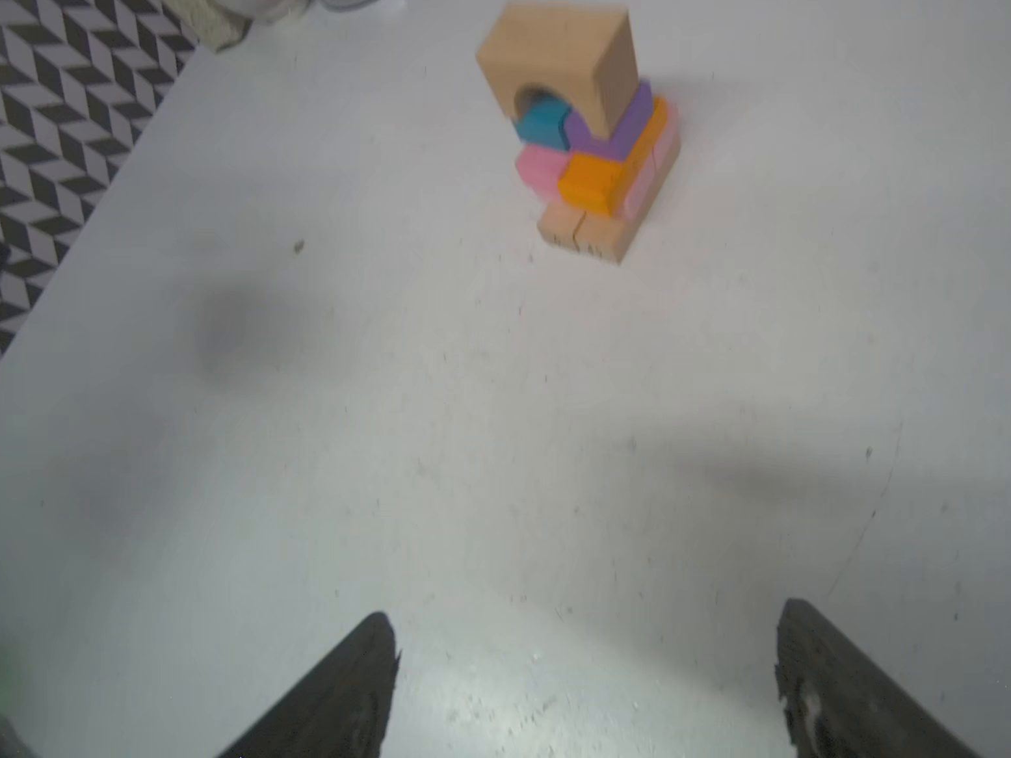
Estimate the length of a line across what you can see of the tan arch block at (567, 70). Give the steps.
Physical span ≈ 6.7 cm
Edges: (480, 65), (637, 74)
Span in the image = sqrt((637 - 480)^2 + (74 - 65)^2) = 157 px
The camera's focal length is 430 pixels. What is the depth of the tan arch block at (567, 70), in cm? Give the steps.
Depth = focal length * physical span / span in the image = 430 * 6.7 / 157 = 18.4 cm
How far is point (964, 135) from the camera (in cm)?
20.1
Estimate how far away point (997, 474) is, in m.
0.157
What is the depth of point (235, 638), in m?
0.224
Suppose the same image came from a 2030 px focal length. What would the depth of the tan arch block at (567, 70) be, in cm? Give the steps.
Depth = focal length * physical span / span in the image = 2030 * 6.7 / 157 = 86.6 cm
